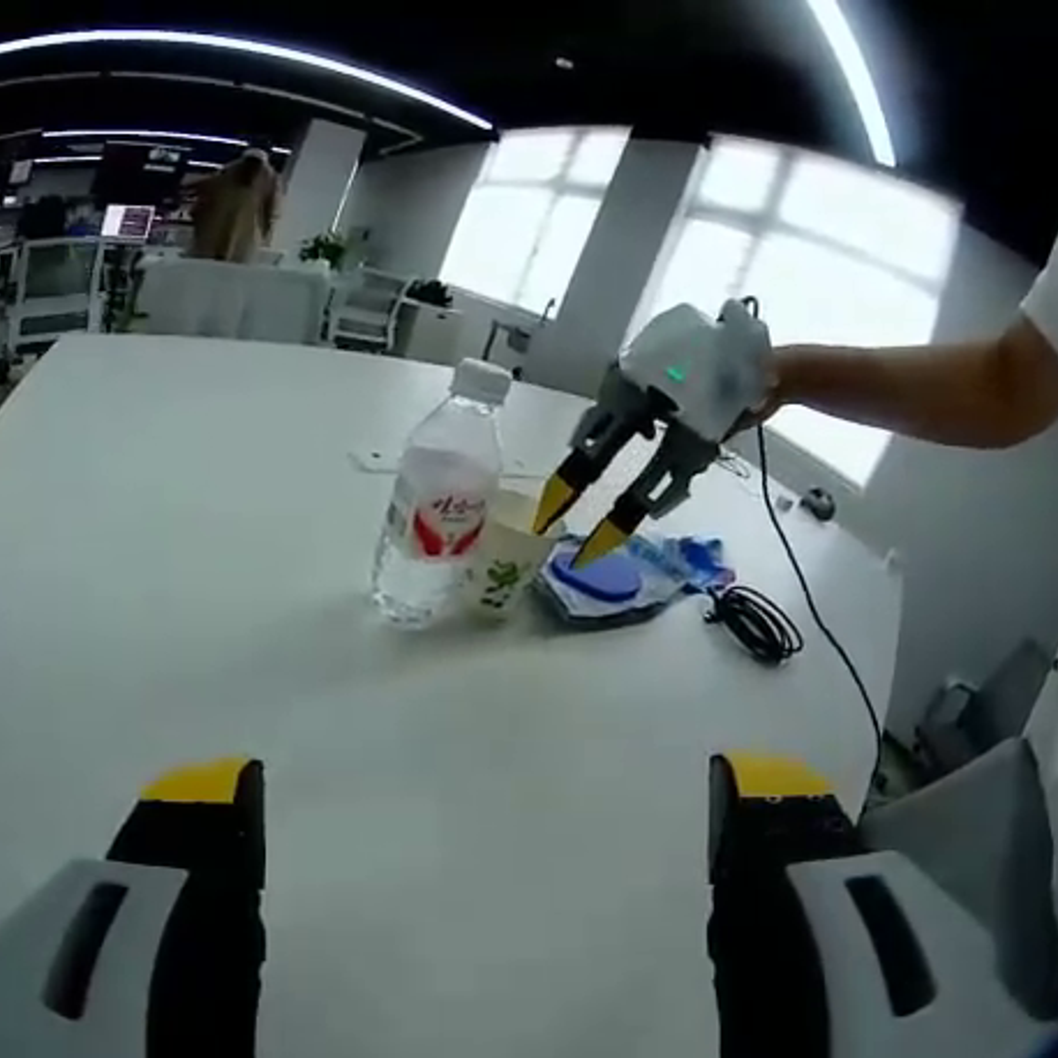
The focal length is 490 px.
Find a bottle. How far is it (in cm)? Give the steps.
Pixel: (451, 460)
Endpoints: (395, 480), (489, 506)
Span in pixels = sqrt((489 - 395)^2 + (506 - 480)^2) = 98 px
Real span: about 5.7 cm
Distance = focal length * real span / span in pixels = 490 * 5.7 / 98 = 28.5 cm
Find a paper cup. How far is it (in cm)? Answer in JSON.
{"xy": [507, 560], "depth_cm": 33.3}
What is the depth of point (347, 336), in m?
3.05
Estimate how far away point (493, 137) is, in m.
3.55
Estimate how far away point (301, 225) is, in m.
4.57
